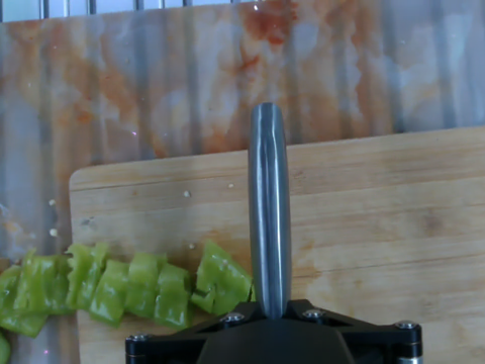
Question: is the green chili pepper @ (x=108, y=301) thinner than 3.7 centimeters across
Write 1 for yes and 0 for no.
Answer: 1

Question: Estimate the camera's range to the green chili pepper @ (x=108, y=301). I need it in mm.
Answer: Its depth is about 321 millimeters.

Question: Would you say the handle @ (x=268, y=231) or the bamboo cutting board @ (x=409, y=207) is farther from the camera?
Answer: The bamboo cutting board is further away.

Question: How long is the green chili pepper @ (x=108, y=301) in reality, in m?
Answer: It comes to about 0.042 meters.

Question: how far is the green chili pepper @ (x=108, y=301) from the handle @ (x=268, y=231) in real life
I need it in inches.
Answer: Approximately 8.6 inches.

